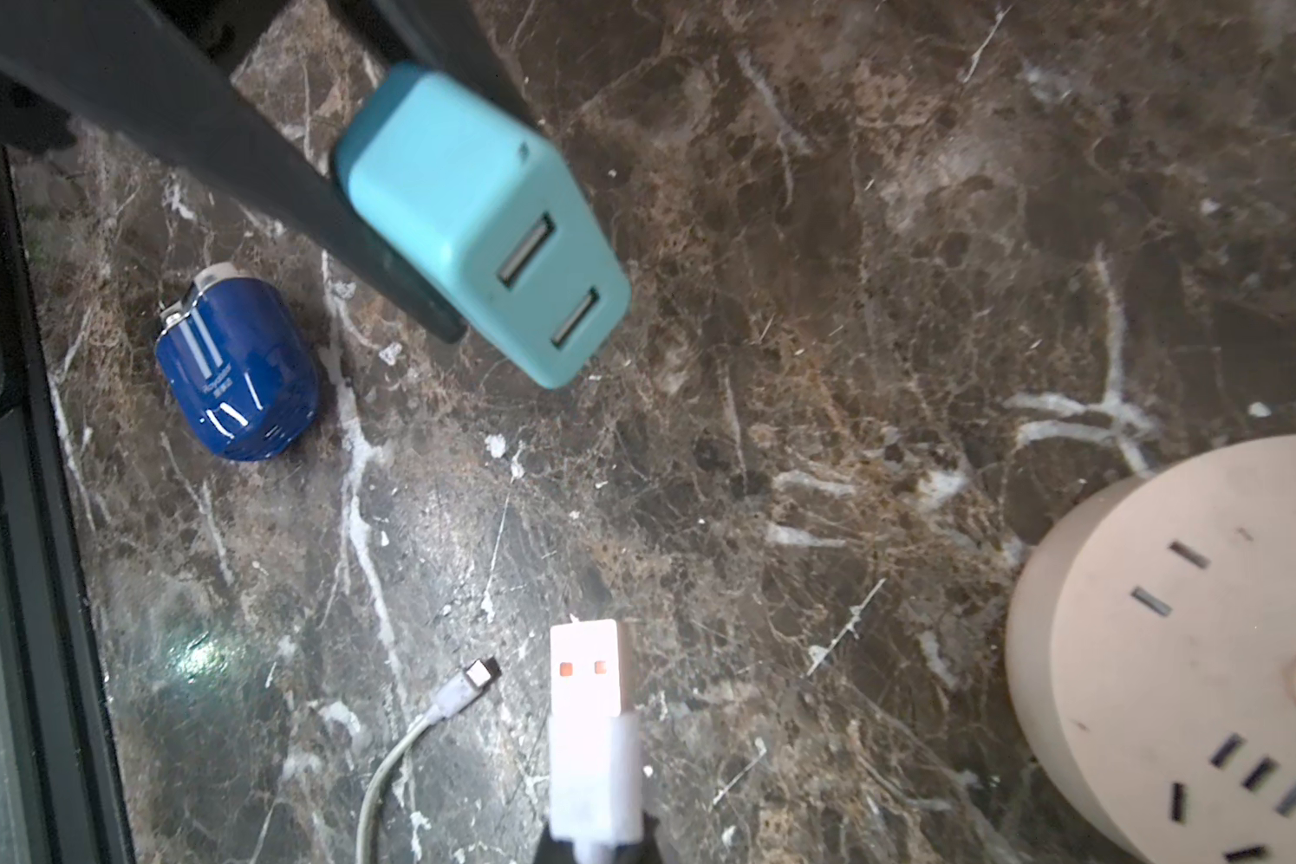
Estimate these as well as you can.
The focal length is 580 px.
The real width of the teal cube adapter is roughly 2.6 centimetres.
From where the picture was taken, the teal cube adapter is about 8.6 centimetres away.
